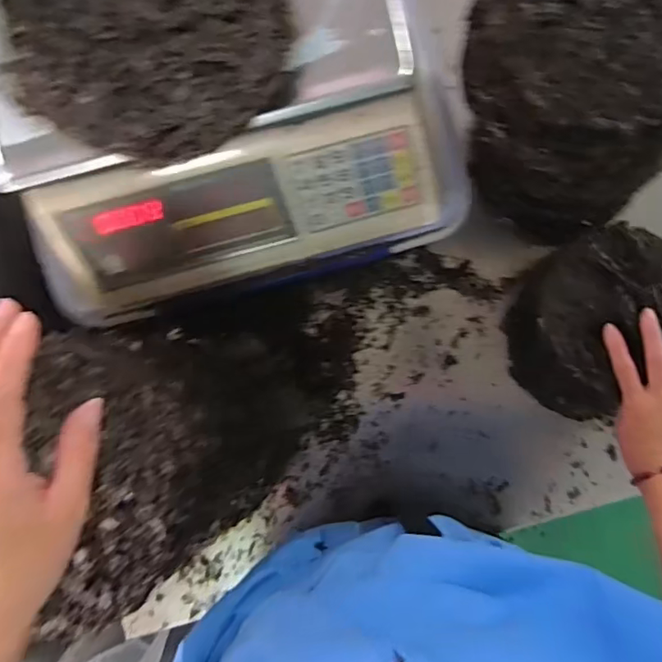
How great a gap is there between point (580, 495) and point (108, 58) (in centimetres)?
65.9

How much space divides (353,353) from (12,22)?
448mm

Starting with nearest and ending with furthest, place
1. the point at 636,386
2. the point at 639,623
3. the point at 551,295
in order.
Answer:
1. the point at 639,623
2. the point at 636,386
3. the point at 551,295

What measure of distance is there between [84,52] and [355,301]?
0.38 meters

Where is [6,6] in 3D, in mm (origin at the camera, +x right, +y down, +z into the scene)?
(-221, -226, 400)

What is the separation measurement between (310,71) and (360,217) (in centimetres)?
13.1

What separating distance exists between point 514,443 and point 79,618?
0.47 m

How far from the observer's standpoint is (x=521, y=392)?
64.6 cm

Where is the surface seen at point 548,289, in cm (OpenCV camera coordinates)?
(23.3, -4.4, 54.0)

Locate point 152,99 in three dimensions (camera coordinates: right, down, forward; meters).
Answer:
(-0.121, -0.164, 0.393)

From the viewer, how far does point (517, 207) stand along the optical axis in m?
0.59

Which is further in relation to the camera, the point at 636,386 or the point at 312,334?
the point at 312,334

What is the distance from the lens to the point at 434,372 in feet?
2.19

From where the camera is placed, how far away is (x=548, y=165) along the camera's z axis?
434 mm

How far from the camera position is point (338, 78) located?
0.41 meters

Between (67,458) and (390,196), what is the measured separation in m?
0.31

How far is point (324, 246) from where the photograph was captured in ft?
1.65

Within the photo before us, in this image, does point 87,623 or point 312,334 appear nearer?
point 87,623

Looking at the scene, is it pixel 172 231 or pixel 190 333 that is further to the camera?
pixel 190 333

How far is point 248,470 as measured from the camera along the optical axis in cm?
60.4

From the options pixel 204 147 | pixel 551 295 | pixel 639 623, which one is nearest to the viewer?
pixel 639 623

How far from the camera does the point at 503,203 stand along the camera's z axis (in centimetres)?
59.9

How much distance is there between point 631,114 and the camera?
34.8 centimetres
